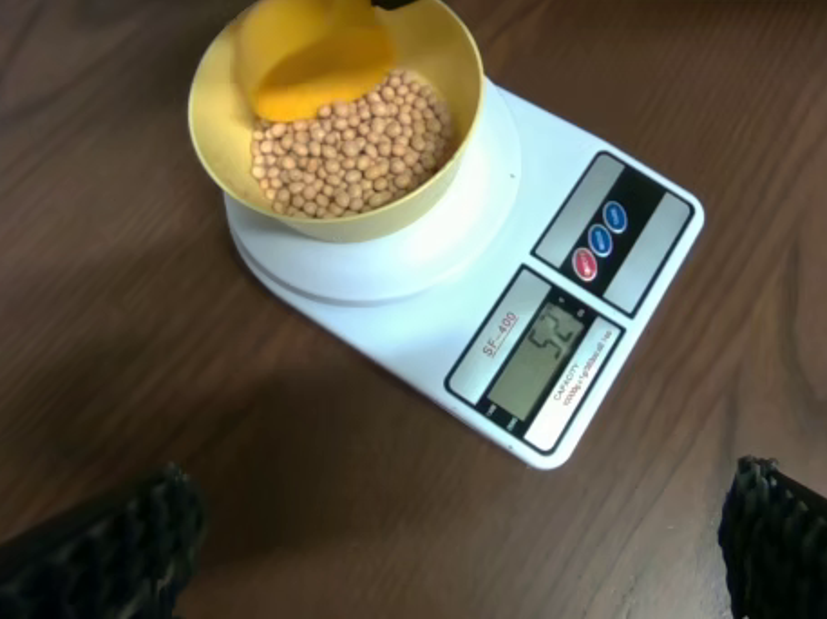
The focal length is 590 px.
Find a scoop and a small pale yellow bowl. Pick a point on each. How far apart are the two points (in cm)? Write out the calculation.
Scoop: at (313, 46), depth ≈ 25.8 cm
Small pale yellow bowl: at (438, 55), depth ≈ 26.0 cm
Gap across the image ≈ 5.5 cm
Depth gap = 26.0 − 25.8 = 0.2 cm
Straight-line distance = √(gap across the image² + depth gap²) = √(5.5² + 0.2²) = 5.5 cm
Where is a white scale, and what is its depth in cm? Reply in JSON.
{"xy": [494, 301], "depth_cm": 26.4}
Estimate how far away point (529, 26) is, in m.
0.348
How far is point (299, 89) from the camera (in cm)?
26.2
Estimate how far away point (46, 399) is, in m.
0.278
